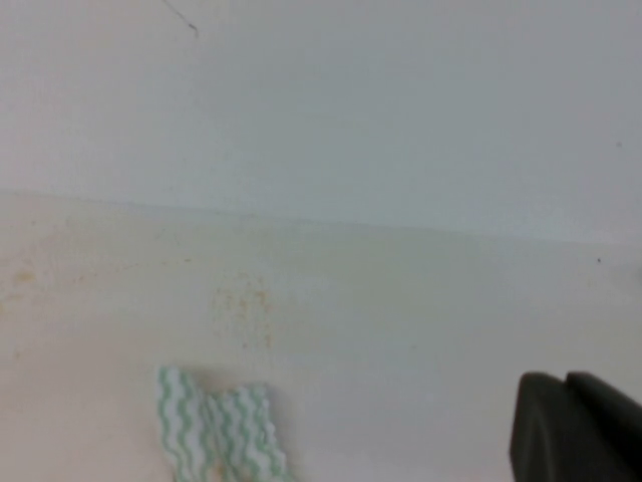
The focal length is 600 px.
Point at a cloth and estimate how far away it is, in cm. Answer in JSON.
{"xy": [218, 433], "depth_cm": 42.4}
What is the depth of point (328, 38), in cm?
53.0
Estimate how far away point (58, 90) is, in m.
0.584
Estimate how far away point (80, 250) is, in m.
0.598
